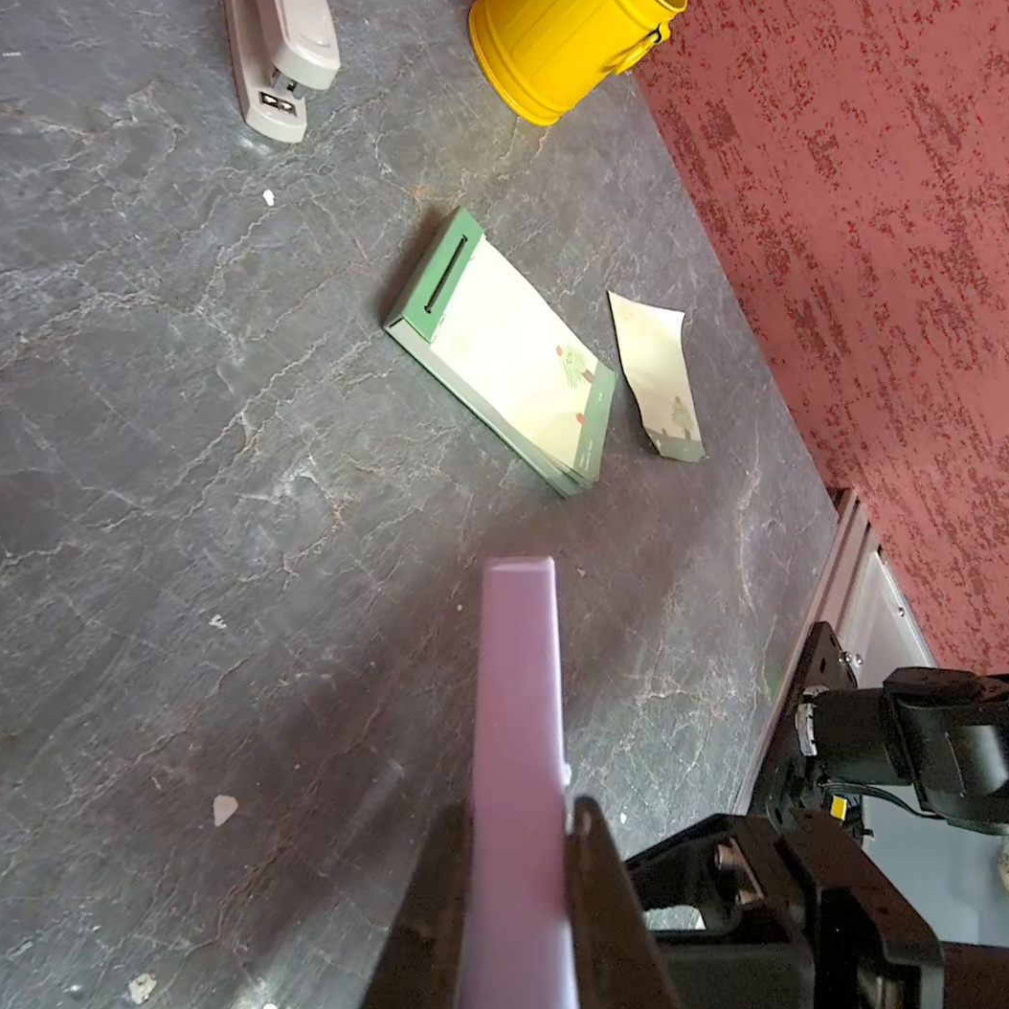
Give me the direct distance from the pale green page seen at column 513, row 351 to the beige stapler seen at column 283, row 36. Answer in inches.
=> It's about 6.9 inches.
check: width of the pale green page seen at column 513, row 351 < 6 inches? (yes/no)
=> Yes.
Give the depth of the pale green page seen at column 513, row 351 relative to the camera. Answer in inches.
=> Roughly 14.5 inches from the viewpoint.
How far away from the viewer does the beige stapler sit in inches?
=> The depth is 10.8 inches.
